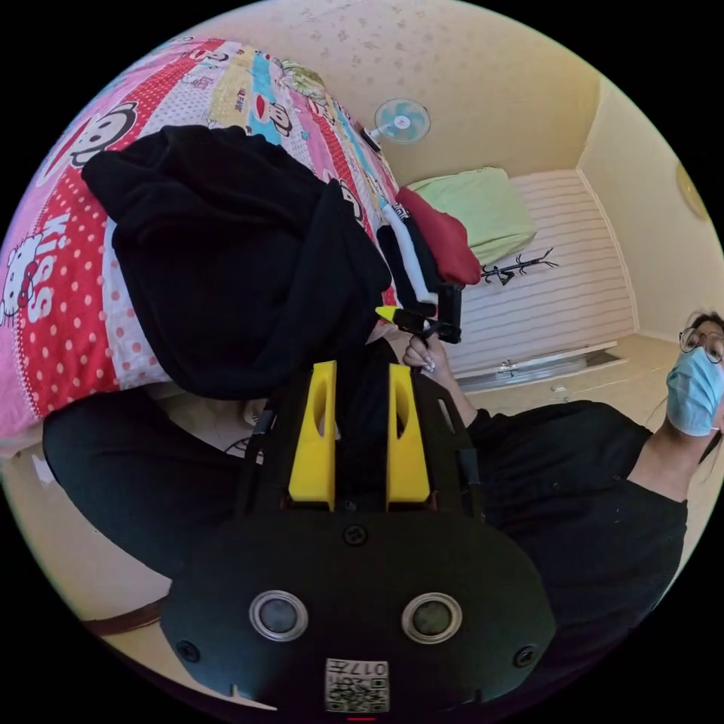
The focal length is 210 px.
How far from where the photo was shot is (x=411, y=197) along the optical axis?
1.934 feet

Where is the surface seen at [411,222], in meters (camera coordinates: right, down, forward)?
(0.149, -0.484, 0.597)

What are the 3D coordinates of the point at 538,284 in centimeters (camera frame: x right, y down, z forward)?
(206.5, -100.8, 191.5)

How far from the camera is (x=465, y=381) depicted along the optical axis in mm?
1974

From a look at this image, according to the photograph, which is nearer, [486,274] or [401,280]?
[401,280]

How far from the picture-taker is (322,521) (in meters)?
0.048

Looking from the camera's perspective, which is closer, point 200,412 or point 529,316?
point 200,412

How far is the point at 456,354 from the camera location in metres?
2.698

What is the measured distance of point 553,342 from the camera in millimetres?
2009

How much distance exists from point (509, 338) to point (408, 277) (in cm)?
231.3

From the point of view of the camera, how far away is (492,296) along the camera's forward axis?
2237 millimetres

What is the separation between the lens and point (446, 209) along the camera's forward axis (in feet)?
6.019

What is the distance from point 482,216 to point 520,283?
91.9 cm

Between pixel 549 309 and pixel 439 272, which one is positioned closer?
pixel 439 272

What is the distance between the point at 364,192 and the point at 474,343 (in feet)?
7.746

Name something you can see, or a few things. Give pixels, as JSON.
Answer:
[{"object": "bed cover", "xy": [60, 287]}, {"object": "black long sleeve", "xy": [233, 256]}]

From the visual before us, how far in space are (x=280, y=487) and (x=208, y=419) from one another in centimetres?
82.1

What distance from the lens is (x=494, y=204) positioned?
5.431ft
